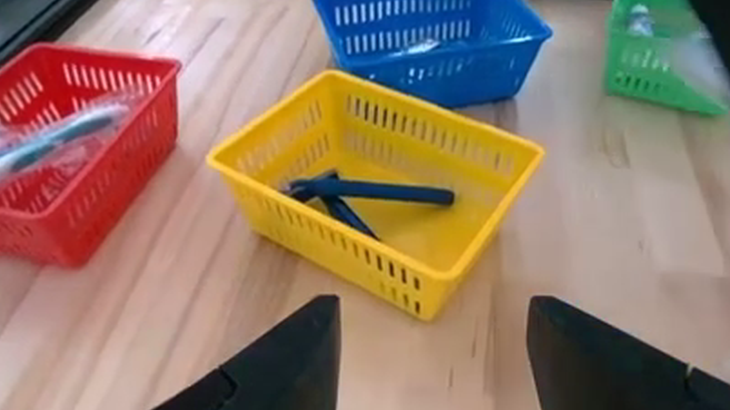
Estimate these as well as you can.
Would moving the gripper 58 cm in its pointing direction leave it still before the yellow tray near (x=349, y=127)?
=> Nope
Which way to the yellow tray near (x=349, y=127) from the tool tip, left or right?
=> Left
